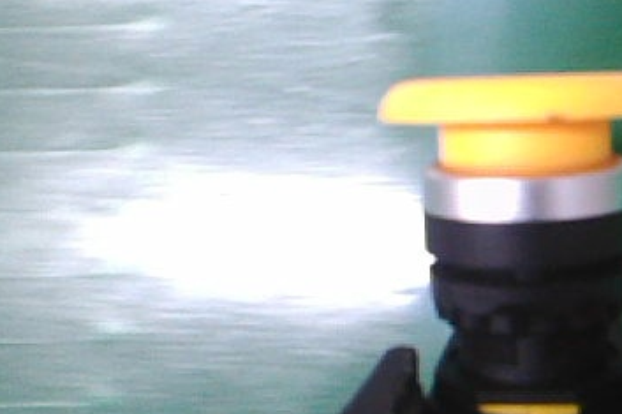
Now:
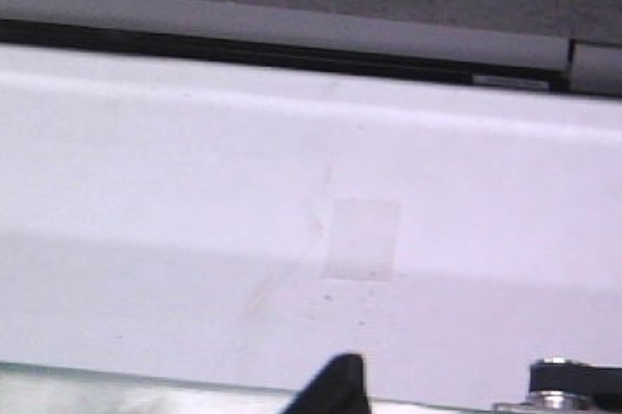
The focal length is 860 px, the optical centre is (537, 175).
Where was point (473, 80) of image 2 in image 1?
out of view
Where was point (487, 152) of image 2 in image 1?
out of view
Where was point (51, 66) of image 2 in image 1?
out of view
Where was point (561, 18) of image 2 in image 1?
out of view
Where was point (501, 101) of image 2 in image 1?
out of view
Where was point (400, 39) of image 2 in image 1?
out of view
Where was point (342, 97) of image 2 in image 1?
out of view
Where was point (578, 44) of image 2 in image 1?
out of view
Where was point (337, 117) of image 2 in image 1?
out of view
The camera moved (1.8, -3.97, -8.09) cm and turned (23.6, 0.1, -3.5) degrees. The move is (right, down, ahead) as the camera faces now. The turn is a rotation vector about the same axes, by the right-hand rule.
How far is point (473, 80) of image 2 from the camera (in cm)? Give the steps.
Match in image 1: out of view, so can't triangulate
Depth by eye ≈ 42.8 cm
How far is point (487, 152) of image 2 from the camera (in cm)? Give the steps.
Match in image 1: out of view, so can't triangulate
Depth by eye ≈ 40.4 cm
